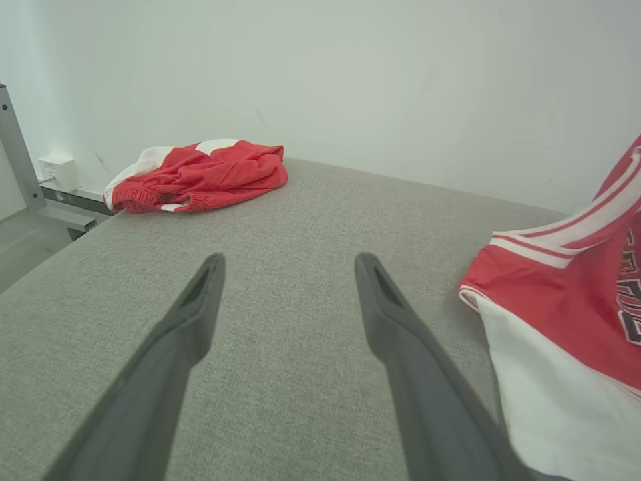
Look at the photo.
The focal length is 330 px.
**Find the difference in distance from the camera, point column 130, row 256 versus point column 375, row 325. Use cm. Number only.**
19.0

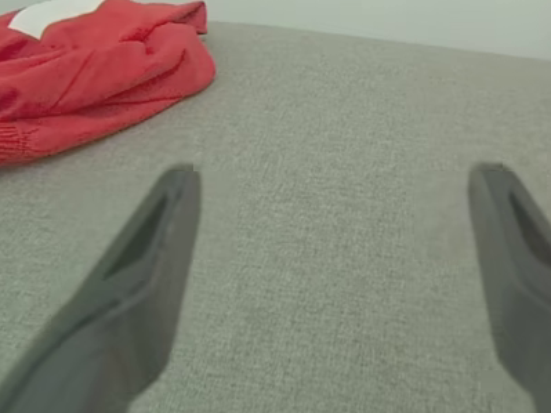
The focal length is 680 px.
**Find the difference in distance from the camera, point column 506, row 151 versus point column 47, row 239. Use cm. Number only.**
4.6

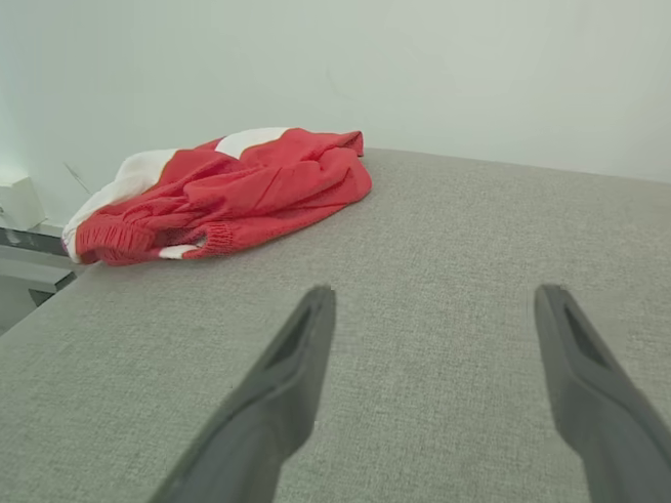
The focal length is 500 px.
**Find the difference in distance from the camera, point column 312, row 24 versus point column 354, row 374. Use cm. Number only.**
40.5

